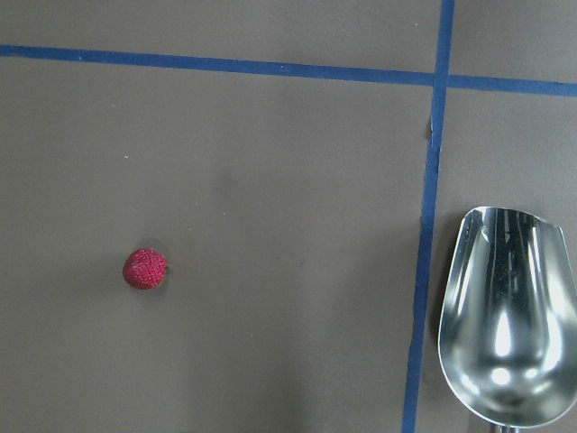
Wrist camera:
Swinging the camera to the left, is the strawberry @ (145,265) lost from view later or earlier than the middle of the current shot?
later
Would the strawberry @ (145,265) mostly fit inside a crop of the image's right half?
no
